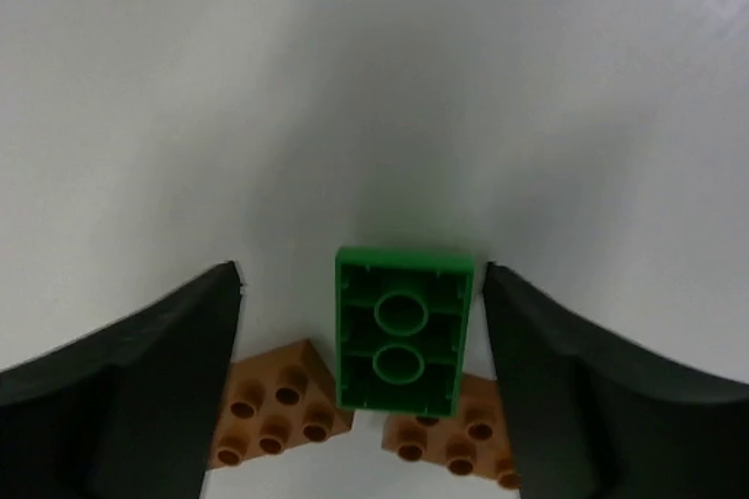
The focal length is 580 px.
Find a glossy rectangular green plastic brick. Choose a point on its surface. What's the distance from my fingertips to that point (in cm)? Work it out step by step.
Where the fingertips would meet: pixel (359, 276), depth ~ 14.9 cm
Glossy rectangular green plastic brick: pixel (401, 300), depth ~ 14.4 cm
Ahead = object depth - fingertip depth = 14.4 - 14.9 = -0.5 cm
Right of the fingertips ~ 1.1 cm
Down from the fingertips ~ 0.5 cm
Distance = sqrt(ahead**2 + right**2 + down**2) = sqrt((-0.5)**2 + 1.1**2 + 0.5**2) = 1.3 cm
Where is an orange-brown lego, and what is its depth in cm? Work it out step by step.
Pixel: (278, 406)
Opposite edges: (256, 355), (284, 450)
Span in pixels = sqrt((284 - 256)**2 + (450 - 355)**2) = 99 px
Actual span ~ 3.1 cm
Depth = focal length * actual span / span in pixels = 580 * 3.1 / 99 = 18.2 cm
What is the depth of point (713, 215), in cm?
14.1
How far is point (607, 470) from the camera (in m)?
0.07
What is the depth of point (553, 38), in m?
0.13
